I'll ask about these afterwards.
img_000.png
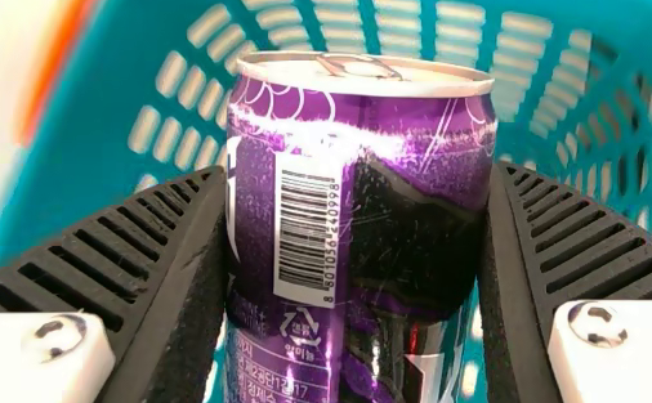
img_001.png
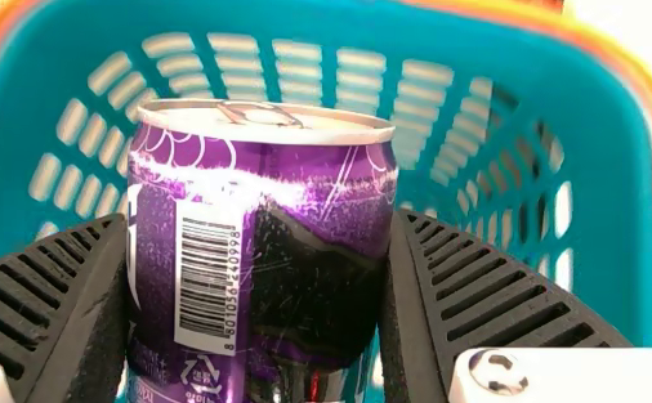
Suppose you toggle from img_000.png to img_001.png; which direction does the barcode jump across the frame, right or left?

left

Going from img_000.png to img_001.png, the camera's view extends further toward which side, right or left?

right

